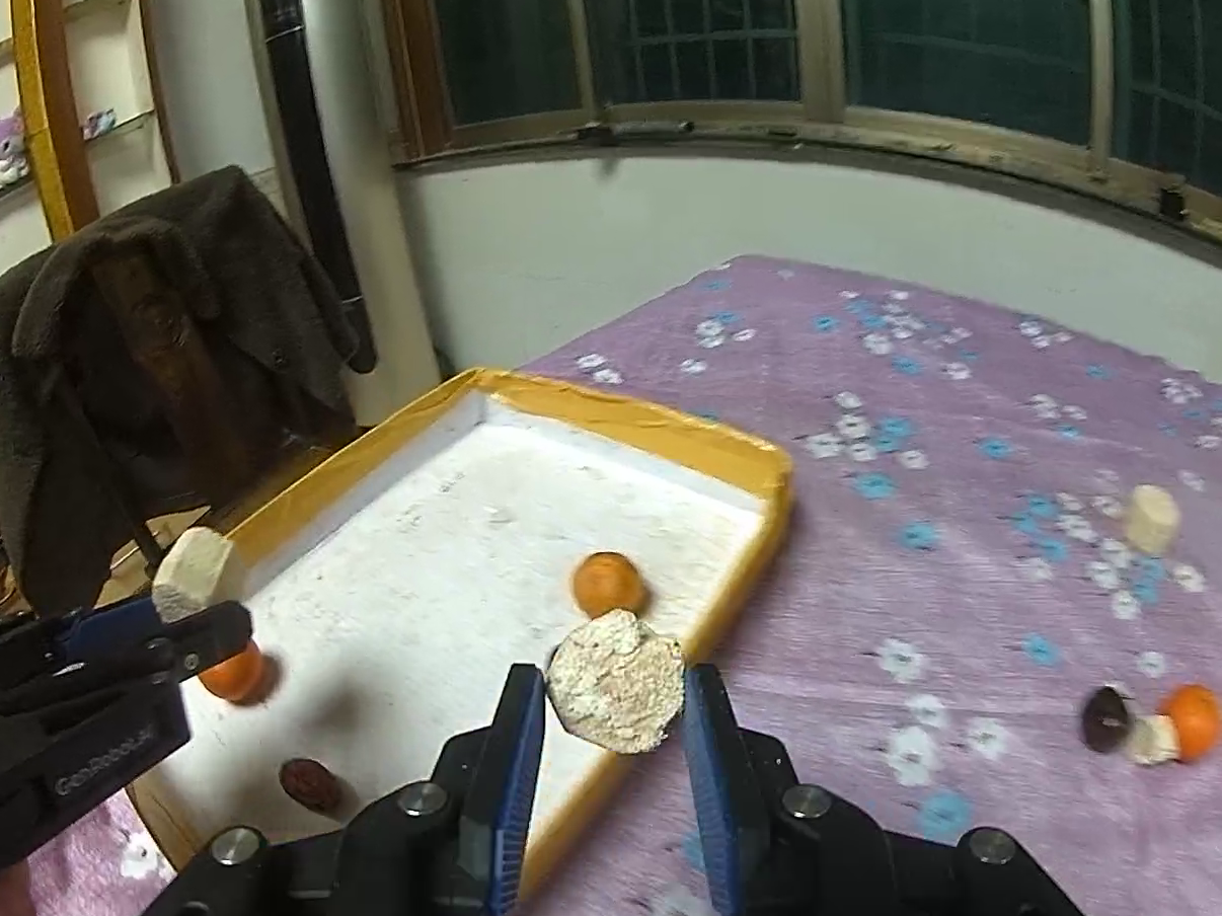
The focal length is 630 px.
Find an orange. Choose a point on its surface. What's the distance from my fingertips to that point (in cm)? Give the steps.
Where the fingertips would meet: pixel (613, 699), depth ≈ 12.9 cm
Orange: pixel (607, 584), depth ≈ 26.4 cm
Ahead = object depth - fingertip depth = 26.4 - 12.9 = 13.5 cm
Right of the fingertips ≈ -0.2 cm
Down from the fingertips ≈ -1.2 cm
Straight-line distance = sqrt(ahead^2 + right^2 + down^2) = sqrt(13.5^2 + (-0.2)^2 + (-1.2)^2) = 13.6 cm
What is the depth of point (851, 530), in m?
0.31
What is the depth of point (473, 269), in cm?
182.1
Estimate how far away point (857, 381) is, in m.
0.43
